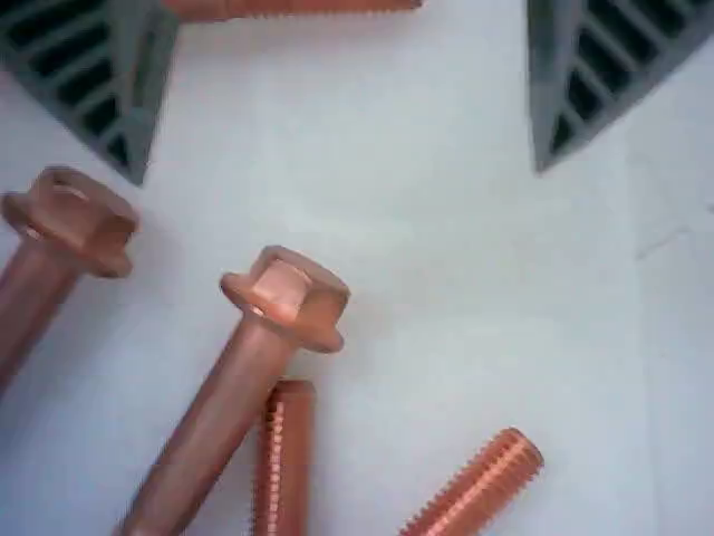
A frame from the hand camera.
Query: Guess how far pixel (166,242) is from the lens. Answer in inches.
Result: It's roughly 6.7 inches from the lens.
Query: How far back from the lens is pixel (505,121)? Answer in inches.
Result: It's 6.5 inches away.
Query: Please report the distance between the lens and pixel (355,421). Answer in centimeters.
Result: Looks like 16.8 centimeters.
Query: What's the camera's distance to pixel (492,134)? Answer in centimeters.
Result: The depth is 16.6 centimeters.
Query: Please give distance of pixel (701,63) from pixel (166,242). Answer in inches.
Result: approx 7.3 inches
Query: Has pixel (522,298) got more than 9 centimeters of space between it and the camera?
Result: yes
